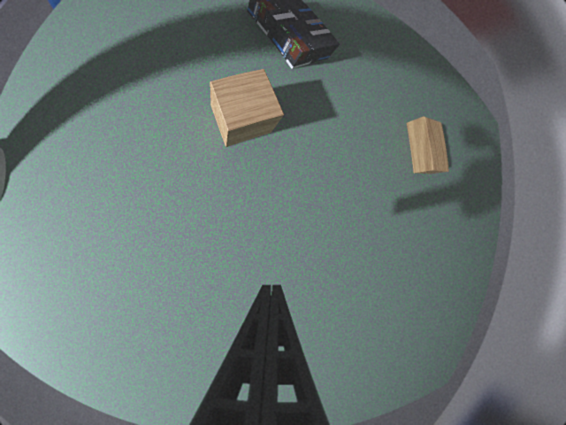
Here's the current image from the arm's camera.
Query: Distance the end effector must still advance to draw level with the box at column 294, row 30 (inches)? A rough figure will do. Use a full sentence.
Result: Projected onto the approach axis, the distance from the fingertips to the box at column 294, row 30 comes to 5 inches.
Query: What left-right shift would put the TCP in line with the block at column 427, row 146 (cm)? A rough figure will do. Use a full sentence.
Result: The lateral offset of the block at column 427, row 146 from the gripper fingertips is 20 centimeters right.
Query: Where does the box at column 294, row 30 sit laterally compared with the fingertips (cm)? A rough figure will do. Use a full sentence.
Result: Lining my fingers up with the box at column 294, row 30 takes a sideways move of 2 centimeters right.
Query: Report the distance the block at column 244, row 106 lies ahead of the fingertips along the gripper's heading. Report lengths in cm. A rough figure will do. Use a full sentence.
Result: The block at column 244, row 106 lies ahead of the gripper tips, along the gripper axis, by 8 centimeters.
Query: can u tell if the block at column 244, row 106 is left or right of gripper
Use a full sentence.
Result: For alignment with the block at column 244, row 106, the direction of travel is left.
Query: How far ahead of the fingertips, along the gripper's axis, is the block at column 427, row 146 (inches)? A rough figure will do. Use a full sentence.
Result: The along-axis distance from the fingertips to the block at column 427, row 146 works out to 6 inches.
